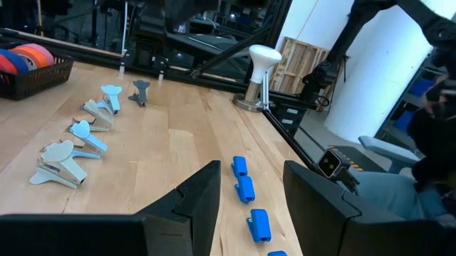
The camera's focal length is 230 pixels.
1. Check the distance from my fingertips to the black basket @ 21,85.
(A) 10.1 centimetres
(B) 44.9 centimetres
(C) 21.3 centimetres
B
